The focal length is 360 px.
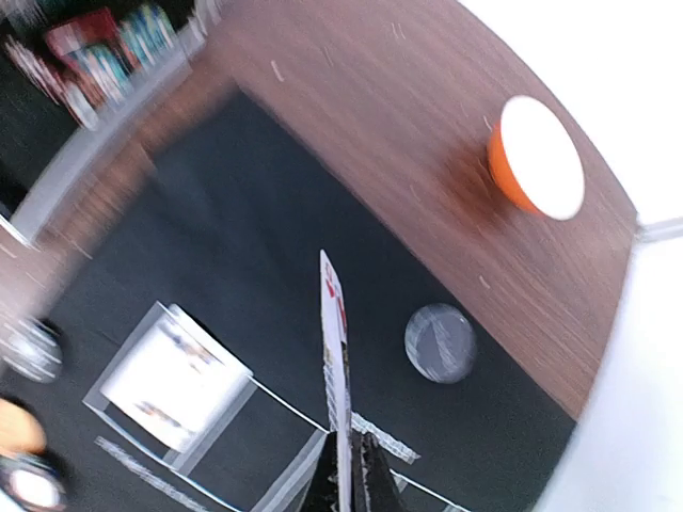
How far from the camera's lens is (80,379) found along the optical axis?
19.7 cm

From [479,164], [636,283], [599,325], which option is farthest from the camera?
[636,283]

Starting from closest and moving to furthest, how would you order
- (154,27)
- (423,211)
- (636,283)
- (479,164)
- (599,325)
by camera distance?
(154,27) → (423,211) → (479,164) → (599,325) → (636,283)

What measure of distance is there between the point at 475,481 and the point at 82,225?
1.313ft

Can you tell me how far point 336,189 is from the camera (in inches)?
11.01

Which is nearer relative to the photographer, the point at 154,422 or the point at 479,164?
the point at 154,422

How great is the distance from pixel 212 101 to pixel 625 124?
523 mm

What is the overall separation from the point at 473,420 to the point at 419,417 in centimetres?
5.7

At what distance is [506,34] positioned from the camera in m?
0.401

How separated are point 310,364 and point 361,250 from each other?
96 mm

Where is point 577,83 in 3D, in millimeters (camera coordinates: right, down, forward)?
(319, -234, 392)

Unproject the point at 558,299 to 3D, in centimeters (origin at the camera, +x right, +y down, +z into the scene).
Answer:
(24.1, 5.2, 36.2)

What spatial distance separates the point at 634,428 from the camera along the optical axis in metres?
0.315

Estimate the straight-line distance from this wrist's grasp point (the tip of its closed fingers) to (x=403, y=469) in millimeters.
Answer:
221

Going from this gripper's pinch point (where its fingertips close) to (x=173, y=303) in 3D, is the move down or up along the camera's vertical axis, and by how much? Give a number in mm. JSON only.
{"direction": "up", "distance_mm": 20}

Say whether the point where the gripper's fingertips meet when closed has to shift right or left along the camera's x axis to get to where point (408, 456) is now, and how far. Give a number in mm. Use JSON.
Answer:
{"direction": "right", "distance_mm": 50}

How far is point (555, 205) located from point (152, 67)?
1.221ft

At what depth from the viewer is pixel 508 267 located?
0.339 m

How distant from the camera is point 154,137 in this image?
24.3 centimetres

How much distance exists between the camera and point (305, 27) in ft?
0.993

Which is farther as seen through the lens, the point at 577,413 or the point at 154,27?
the point at 577,413

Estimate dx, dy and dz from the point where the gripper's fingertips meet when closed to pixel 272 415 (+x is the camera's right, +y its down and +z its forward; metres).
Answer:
(-0.055, 0.062, 0.149)

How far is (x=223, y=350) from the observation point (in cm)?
23.6

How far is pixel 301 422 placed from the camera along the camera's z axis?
0.247 meters

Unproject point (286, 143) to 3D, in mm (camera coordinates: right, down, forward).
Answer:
(-45, -83, 263)

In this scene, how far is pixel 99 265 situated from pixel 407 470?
29.0cm

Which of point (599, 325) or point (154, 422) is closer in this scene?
point (154, 422)
